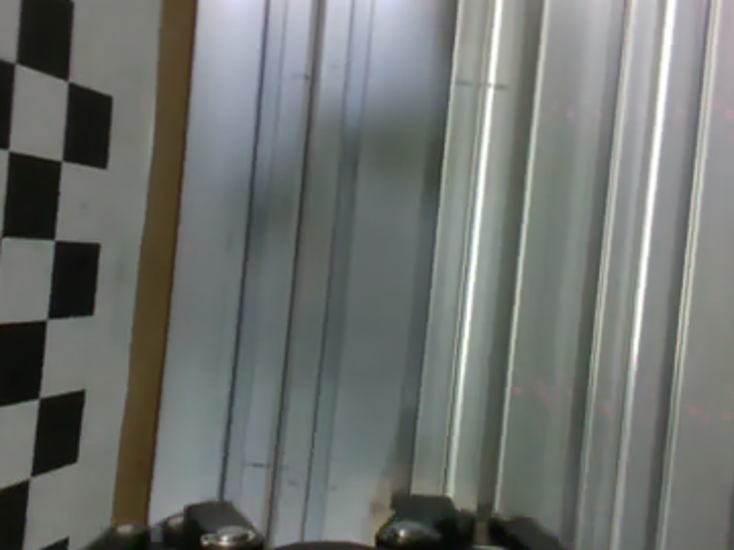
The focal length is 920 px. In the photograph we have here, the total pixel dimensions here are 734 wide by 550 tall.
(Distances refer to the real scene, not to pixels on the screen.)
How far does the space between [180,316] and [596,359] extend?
19.4cm

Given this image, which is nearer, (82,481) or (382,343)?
(82,481)

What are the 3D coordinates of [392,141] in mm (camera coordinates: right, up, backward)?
(12, 62, -425)

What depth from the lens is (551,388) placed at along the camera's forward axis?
435 millimetres

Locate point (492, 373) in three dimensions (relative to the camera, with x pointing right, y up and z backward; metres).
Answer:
(0.058, -0.046, -0.433)

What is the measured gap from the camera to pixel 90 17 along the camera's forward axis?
0.342 m

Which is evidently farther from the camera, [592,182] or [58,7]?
[592,182]

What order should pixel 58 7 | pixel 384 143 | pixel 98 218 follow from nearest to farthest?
pixel 58 7, pixel 98 218, pixel 384 143

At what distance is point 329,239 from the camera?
425 millimetres

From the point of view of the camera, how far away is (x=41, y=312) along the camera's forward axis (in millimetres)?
332

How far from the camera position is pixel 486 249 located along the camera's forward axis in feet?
1.412

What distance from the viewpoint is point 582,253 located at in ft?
1.422

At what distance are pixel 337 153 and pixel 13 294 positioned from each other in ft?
0.543

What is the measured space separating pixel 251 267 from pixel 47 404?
0.116 m

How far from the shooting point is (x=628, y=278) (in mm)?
435

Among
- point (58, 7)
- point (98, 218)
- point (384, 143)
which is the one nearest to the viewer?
point (58, 7)

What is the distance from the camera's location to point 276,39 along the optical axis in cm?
41.8

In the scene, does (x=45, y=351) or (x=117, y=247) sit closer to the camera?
(x=45, y=351)

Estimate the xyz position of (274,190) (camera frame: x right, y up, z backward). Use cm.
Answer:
(-4.3, 3.9, -42.2)

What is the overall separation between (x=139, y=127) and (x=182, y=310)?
8.8 cm

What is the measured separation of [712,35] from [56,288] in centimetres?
31.3

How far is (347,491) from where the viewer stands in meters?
0.431

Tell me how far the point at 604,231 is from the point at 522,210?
39mm
